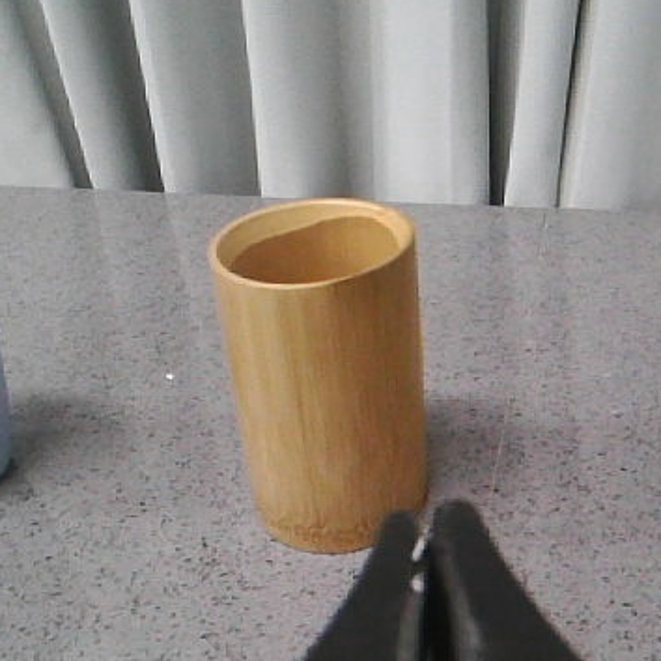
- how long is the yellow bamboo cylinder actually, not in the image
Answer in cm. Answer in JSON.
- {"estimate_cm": 14.8}
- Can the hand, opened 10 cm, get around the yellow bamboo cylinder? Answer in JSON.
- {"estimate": true}
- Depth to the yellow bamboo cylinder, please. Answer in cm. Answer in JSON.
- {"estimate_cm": 32.7}
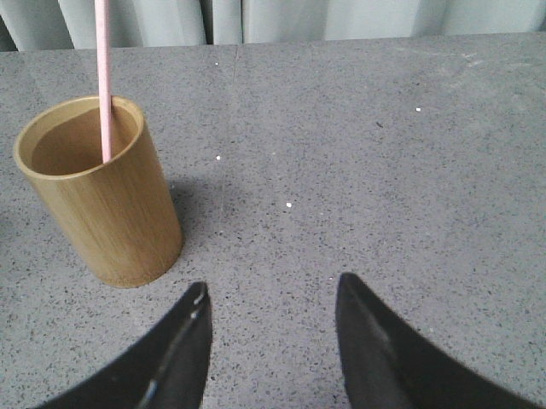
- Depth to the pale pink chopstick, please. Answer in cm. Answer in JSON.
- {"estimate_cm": 28.0}
